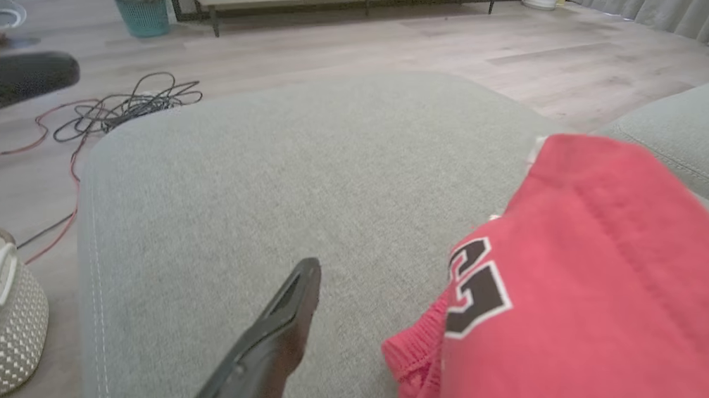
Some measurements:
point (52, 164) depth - 95.5 cm
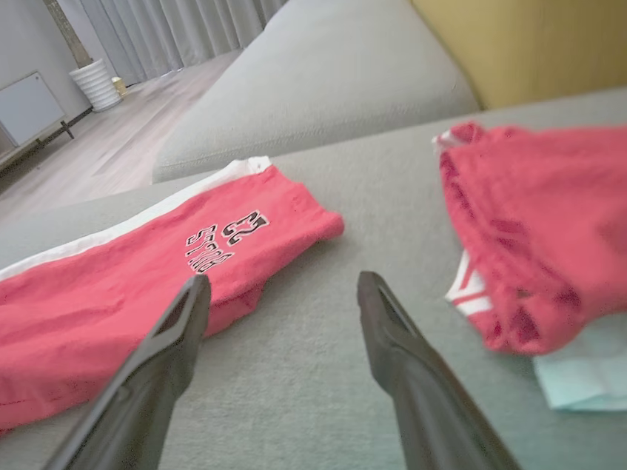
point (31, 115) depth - 225.1 cm
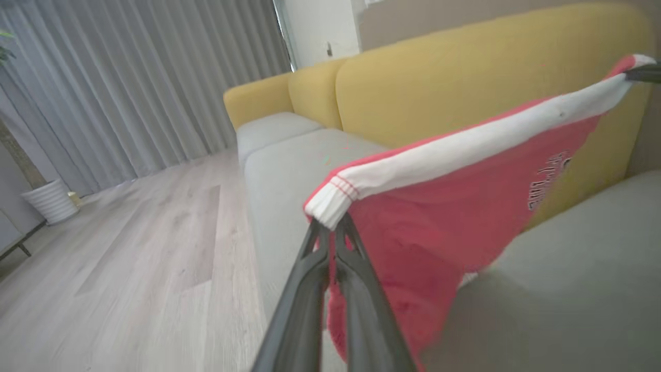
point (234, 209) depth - 161.7 cm
